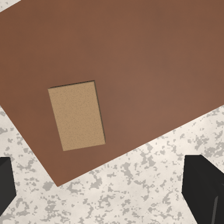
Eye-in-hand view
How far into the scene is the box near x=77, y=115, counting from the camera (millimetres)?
about 219 millimetres
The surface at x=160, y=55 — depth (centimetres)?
about 22.4 centimetres
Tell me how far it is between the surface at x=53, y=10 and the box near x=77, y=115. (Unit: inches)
about 4.7 inches
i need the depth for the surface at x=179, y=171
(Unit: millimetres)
about 264 millimetres
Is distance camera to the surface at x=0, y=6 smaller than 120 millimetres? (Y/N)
N
